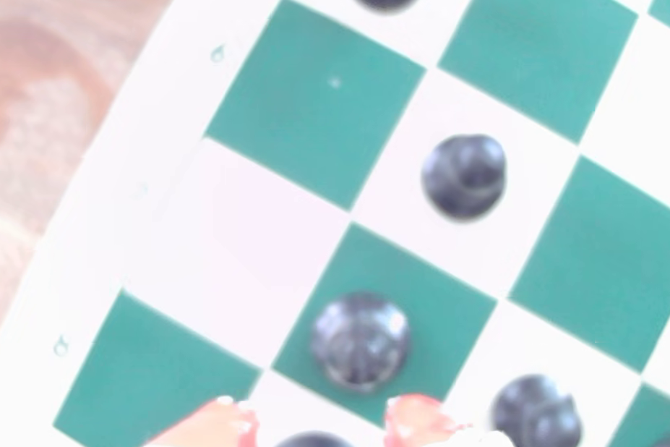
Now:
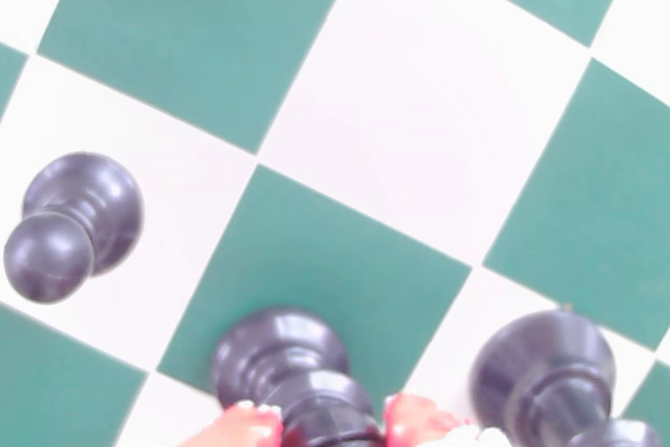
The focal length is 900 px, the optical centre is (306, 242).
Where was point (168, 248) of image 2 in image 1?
[518, 208]
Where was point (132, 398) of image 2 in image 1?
[484, 322]
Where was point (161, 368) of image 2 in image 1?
[510, 297]
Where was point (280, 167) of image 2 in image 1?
[592, 157]
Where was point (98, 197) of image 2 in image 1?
[484, 157]
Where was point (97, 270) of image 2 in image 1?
[477, 211]
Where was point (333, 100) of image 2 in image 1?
[623, 116]
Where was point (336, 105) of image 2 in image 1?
[625, 119]
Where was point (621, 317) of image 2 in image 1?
out of view
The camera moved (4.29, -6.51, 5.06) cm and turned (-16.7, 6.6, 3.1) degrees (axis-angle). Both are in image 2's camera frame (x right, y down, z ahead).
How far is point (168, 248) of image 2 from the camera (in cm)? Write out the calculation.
Same point in image 1: (518, 208)
Lens distortion: small
Corrected for the turn = (518, 208) rotated by (16.7, -6.6, -3.1) degrees = (410, -71)
Parallax in y = -71 - 248 = -319 px
Pixels from centre = -71 - 242 = -313 px
Depth = (focal length * move down - pixels from centre * move ahead) / parallax = (900 * (-6.51) - (-313) * 5.06) / (-319) = (-5859 - (-1583.78)) / (-319) = -4275.22 / (-319) = 13.4 cm
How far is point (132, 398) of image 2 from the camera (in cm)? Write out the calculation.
Same point in image 1: (484, 322)
Lens distortion: small
Corrected for the turn = (484, 322) rotated by (16.7, -6.6, -3.1) degrees = (377, 51)
Parallax in y = 51 - 398 = -347 px
Pixels from centre = 51 - 242 = -191 px
Depth = (focal length * move down - pixels from centre * move ahead) / parallax = (900 * (-6.51) - (-191) * 5.06) / (-347) = (-5859 - (-966.46)) / (-347) = -4892.54 / (-347) = 14.1 cm
